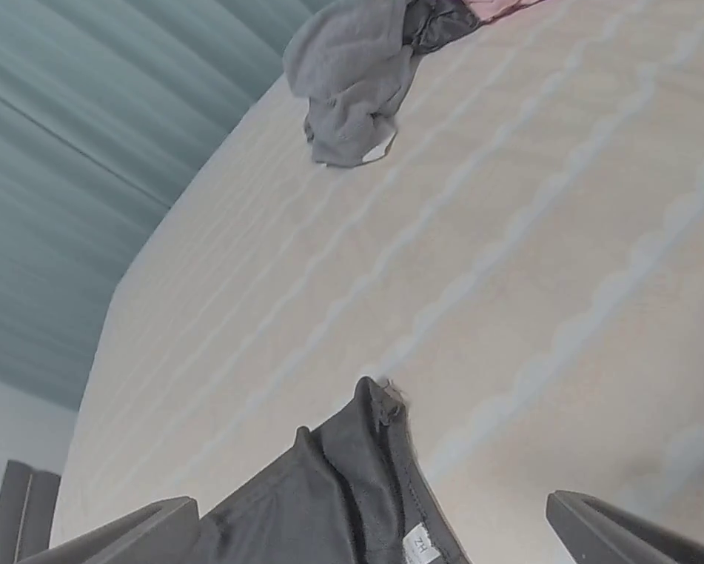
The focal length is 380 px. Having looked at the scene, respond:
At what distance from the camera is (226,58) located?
1332mm

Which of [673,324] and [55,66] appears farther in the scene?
[55,66]

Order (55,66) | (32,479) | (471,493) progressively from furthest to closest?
(32,479) → (55,66) → (471,493)

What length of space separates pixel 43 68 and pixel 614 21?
1.75 m

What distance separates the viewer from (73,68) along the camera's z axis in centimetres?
116.9

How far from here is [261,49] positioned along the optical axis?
134.5 cm

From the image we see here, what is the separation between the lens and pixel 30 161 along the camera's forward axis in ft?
4.26

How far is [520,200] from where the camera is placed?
235 mm

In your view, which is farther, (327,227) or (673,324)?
(327,227)

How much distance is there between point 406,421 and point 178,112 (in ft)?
5.17

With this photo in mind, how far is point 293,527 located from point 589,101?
1.142ft

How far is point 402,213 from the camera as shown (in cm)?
31.5

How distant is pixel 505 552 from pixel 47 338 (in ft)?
7.93

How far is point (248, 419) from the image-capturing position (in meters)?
0.32

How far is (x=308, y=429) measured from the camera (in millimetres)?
246

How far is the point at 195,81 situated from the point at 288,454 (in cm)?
152.5

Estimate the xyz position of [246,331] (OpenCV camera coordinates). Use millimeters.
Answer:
(-115, 53, 405)

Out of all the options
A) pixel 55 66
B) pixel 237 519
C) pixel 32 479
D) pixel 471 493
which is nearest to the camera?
pixel 471 493

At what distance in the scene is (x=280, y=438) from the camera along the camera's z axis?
0.28 meters

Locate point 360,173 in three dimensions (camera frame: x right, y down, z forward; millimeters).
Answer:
(8, -115, 401)

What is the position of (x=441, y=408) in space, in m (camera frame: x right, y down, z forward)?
(0.050, 0.070, 0.202)

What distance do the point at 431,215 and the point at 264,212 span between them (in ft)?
1.06

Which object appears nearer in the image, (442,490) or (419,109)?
(442,490)
